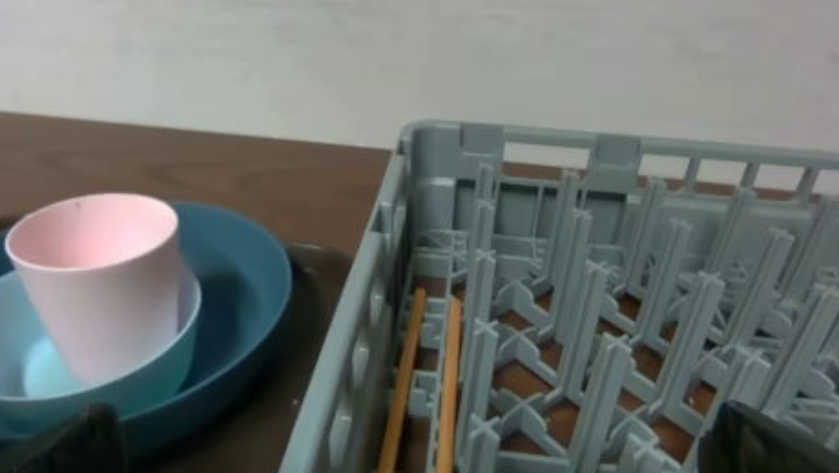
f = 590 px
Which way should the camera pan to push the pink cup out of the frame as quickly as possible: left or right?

Right

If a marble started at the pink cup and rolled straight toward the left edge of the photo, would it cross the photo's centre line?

No

